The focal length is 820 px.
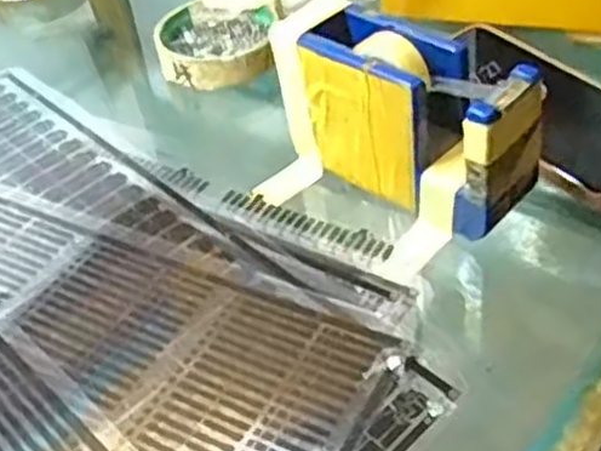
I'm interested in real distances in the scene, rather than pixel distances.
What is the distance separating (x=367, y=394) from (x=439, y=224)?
10.9 centimetres

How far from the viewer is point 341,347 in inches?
14.47

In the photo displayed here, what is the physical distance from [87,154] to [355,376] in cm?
23.3

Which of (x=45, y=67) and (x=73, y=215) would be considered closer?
(x=73, y=215)

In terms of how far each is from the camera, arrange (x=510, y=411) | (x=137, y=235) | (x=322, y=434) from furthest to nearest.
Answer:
1. (x=510, y=411)
2. (x=137, y=235)
3. (x=322, y=434)

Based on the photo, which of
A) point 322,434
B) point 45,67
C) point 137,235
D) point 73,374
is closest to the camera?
point 322,434

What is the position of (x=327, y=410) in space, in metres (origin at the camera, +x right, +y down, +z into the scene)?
(0.012, 0.077, 0.346)

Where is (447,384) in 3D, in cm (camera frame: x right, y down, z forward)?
(6.2, 6.7, 34.2)

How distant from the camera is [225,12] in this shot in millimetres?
585

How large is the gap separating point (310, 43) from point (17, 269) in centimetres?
19.0

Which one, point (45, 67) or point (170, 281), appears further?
point (45, 67)

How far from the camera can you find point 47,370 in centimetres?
38.1

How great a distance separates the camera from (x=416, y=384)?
0.345m

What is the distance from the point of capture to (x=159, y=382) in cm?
36.8

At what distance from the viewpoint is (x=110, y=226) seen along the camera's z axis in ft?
1.470

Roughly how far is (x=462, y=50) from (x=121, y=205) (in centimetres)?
20.3

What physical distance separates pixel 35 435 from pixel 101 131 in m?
0.216

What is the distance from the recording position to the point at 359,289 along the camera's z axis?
393 millimetres

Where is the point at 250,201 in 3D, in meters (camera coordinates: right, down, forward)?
(-0.027, -0.013, 0.452)

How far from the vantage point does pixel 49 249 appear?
1.450 ft

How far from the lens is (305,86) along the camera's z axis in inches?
16.76

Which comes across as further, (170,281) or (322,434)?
(170,281)

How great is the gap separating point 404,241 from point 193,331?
0.368 feet
